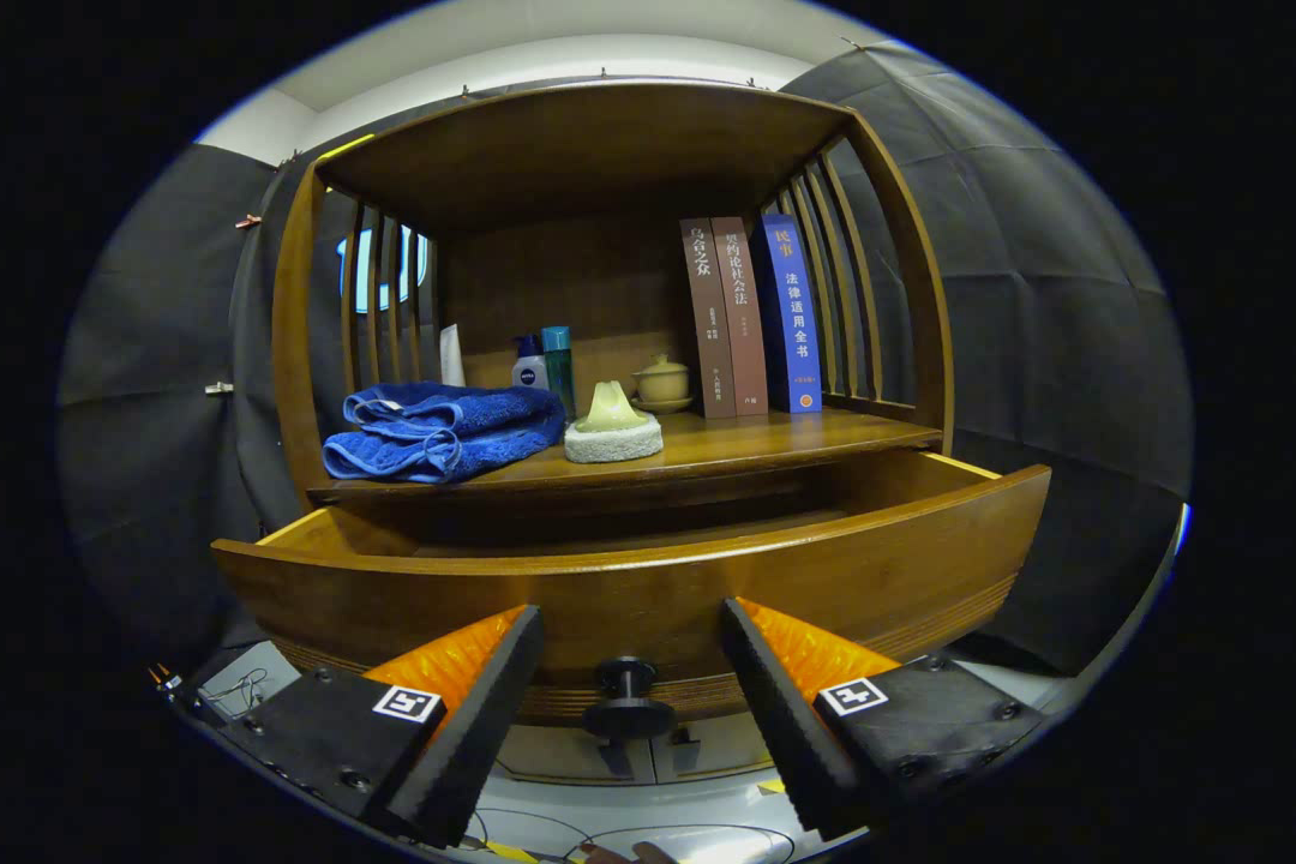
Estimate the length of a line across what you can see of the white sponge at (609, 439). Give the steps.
Actual size ~ 7.0 cm
Opposite edges: (564, 448), (661, 431)
Apparent size = sqrt((661 - 564)**2 + (448 - 431)**2) = 98 px
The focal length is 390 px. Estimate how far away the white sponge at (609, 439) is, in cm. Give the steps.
Distance = focal length * actual size / apparent size = 390 * 7.0 / 98 = 27.9 cm
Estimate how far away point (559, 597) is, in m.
0.131
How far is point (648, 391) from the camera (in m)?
0.484
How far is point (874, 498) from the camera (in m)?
0.309
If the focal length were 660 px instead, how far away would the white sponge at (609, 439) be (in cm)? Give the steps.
Distance = focal length * actual size / apparent size = 660 * 7.0 / 98 = 47.1 cm
